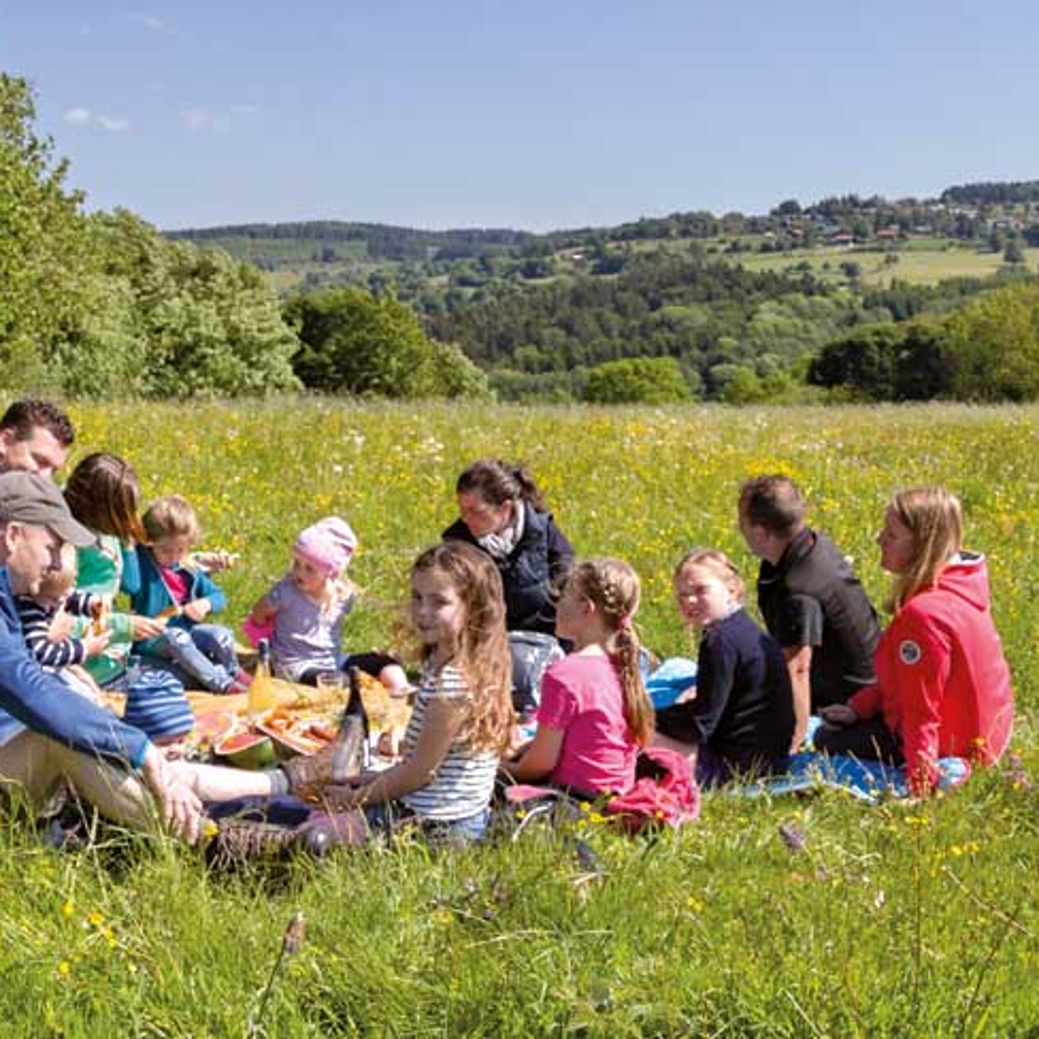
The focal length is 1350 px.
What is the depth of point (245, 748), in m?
6.059
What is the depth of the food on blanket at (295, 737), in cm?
630.9
